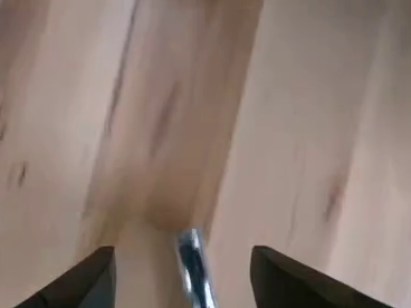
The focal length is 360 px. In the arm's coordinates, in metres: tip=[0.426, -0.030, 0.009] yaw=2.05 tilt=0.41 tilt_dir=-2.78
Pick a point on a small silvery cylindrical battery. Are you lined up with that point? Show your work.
Small silvery cylindrical battery: pixel (199, 296)
Where the gripper would land: (182, 257)
Error right in the picture: about 0.006 m
Error up in the picture: about -0.013 m
Picture right, in the arm's axes = (cos(yaw), sin(yaw)) = (cos(2.05), sin(2.05)) = (-0.461, 0.887)
Picture up, in the arm's axes = (-sin(yaw), cos(yaw)) = (-0.887, -0.461)
Move = error right * picture right + error up * picture up = 0.006 * (-0.461, 0.887) + (-0.013) * (-0.887, -0.461) = (0.009, 0.011) m
Goal = tip + move = (0.426, -0.030) + (0.009, 0.011) = (0.435, -0.019) m
Distance to move = sqrt(0.009^2 + 0.011^2) = 0.014 m
Lined up (within 0.02 m)? 0.014 < 0.02, so yes
